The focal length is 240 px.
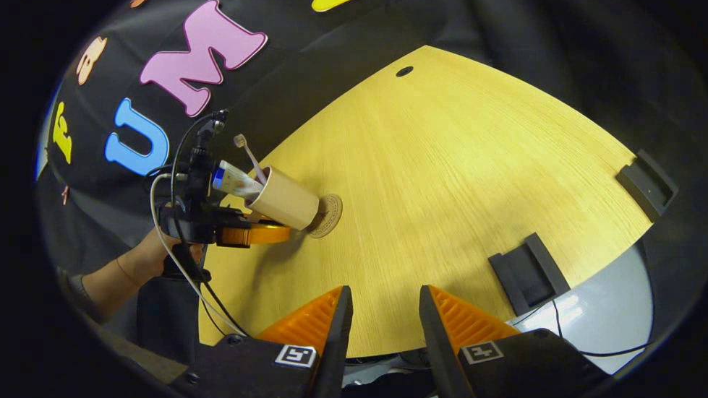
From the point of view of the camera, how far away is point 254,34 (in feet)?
1.421

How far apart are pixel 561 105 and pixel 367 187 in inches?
13.24

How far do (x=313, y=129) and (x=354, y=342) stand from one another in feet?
2.026

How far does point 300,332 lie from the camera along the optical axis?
0.095m

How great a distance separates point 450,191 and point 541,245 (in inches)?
5.53

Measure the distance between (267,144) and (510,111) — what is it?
762mm

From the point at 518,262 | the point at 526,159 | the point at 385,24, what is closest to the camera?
the point at 518,262

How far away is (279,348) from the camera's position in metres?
0.074

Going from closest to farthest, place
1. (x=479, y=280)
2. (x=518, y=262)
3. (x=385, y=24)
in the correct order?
(x=518, y=262) → (x=479, y=280) → (x=385, y=24)

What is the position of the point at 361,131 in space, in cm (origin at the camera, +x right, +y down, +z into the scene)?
(1.5, -16.3, 47.7)

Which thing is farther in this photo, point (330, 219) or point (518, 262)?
point (330, 219)

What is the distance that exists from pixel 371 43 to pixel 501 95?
0.468 meters

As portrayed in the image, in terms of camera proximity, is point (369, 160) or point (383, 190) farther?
point (369, 160)

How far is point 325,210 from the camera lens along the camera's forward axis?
0.406 m

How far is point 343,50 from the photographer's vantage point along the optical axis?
1.808ft

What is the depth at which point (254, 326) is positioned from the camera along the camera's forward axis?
14.65 inches

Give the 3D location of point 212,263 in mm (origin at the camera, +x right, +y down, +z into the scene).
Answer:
(-487, 251, 661)

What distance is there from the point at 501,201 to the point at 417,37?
66.1 cm

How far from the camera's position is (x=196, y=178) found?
25.1cm

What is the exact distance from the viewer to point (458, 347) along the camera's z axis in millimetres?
74

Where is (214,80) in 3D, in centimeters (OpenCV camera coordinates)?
(-43.1, -38.6, 51.2)

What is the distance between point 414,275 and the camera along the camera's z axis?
239 mm

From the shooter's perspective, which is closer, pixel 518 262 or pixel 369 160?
pixel 518 262
